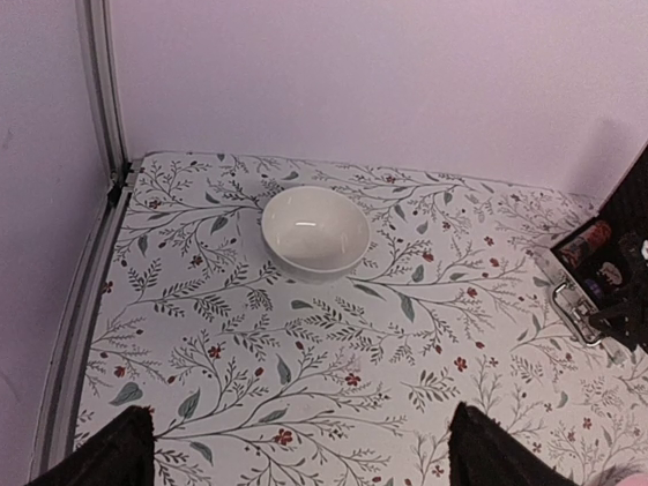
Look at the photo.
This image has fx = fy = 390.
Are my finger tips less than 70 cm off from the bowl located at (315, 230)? yes
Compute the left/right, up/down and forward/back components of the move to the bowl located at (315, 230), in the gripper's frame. right by 1.6 cm, then down by 10.7 cm, then forward by 34.9 cm
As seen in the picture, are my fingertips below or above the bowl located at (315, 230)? below
